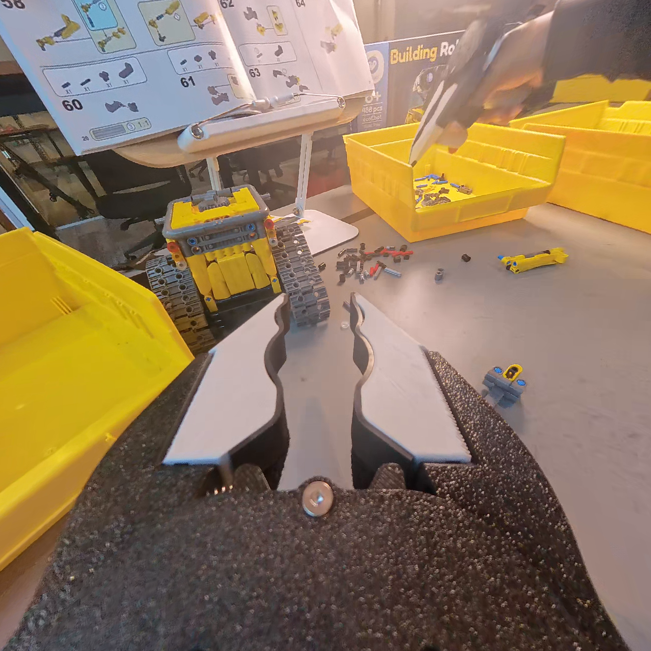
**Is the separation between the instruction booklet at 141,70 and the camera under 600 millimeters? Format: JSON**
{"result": true}

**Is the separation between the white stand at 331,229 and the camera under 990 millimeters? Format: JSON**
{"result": true}

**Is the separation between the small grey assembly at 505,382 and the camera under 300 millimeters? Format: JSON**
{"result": true}

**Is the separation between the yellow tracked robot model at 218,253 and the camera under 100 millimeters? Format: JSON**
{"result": false}

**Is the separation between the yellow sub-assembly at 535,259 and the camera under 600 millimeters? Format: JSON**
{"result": true}

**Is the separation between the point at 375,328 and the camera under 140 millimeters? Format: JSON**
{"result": true}

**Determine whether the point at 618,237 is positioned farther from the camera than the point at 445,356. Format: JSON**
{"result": true}

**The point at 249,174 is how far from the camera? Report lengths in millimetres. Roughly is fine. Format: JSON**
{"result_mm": 1947}

